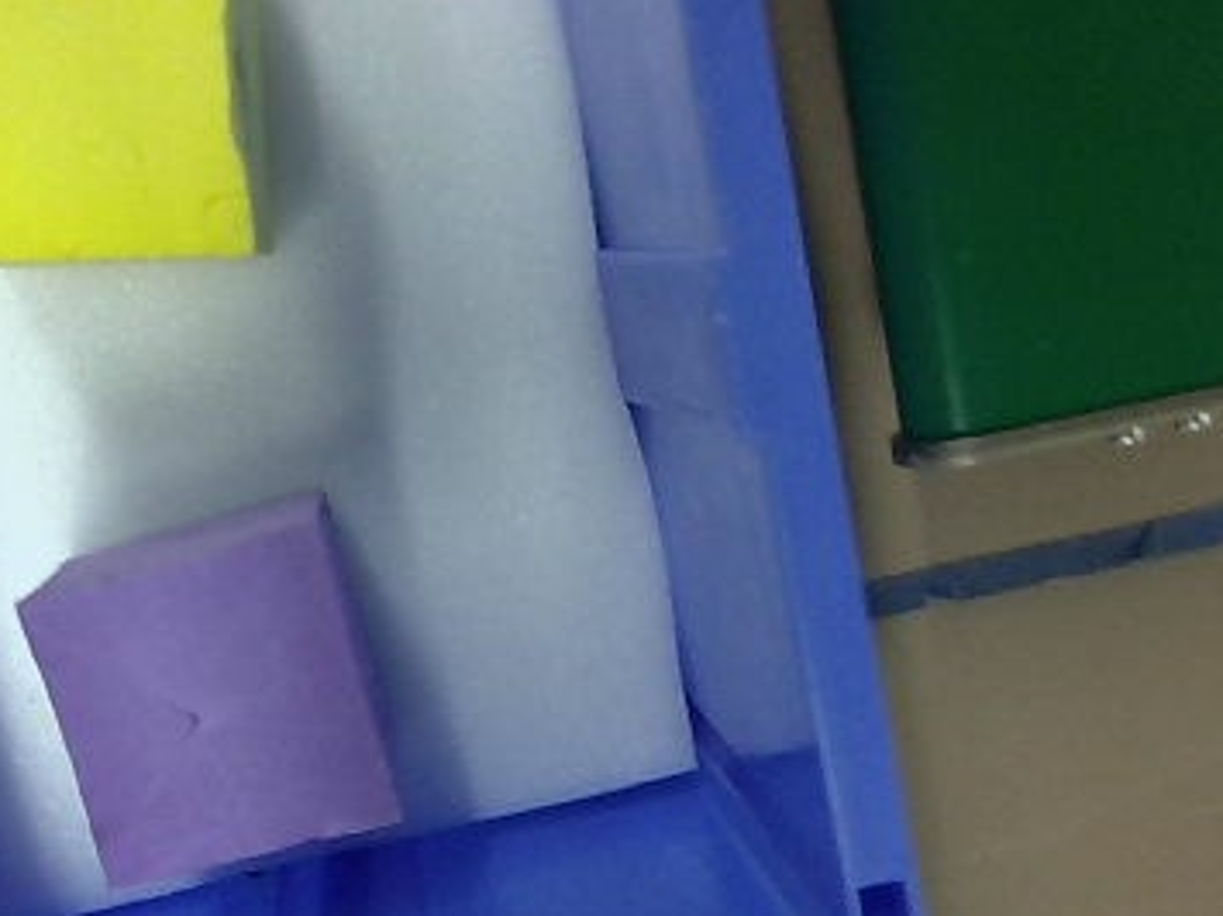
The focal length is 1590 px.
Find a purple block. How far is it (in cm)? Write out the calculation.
Pixel: (198, 652)
Edge pixels: (67, 736), (363, 655)
Size in pixels = sqrt((363 - 67)^2 + (736 - 655)^2) = 307 px
Real size: about 5.8 cm
Distance from the camera = focal length * real size / size in pixels = 1590 * 5.8 / 307 = 30.0 cm
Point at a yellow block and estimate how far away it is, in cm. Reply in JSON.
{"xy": [80, 49], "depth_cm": 27.7}
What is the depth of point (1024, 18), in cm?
30.1
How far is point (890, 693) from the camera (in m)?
0.398
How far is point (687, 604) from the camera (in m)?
0.340
